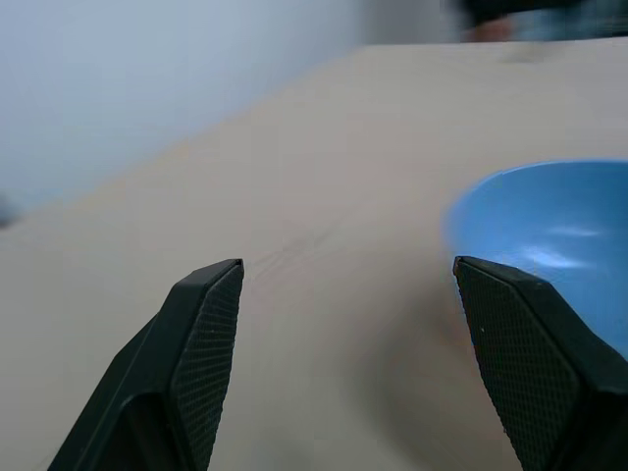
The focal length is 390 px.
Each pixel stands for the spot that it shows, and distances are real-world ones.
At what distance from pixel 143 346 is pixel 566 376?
0.067m

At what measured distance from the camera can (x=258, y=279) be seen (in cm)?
31.1

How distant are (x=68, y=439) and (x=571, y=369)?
0.075 meters

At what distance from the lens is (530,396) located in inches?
2.67

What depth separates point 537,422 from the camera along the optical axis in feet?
0.216

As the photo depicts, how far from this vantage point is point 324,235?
13.30 inches

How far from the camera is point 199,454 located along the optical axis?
6.7cm

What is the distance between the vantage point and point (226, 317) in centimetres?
8.5

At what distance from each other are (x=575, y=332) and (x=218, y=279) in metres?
0.068

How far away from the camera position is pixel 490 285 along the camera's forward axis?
8.3cm

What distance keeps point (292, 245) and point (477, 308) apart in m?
0.253

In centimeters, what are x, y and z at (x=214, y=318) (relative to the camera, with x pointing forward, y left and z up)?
(7.7, 2.0, -1.6)

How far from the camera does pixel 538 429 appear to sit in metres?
0.066

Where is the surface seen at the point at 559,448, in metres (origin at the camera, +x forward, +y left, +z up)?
(0.061, -0.039, -0.034)

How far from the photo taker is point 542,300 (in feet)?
0.231

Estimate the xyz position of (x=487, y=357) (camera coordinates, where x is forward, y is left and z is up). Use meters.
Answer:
(0.084, -0.038, -0.027)
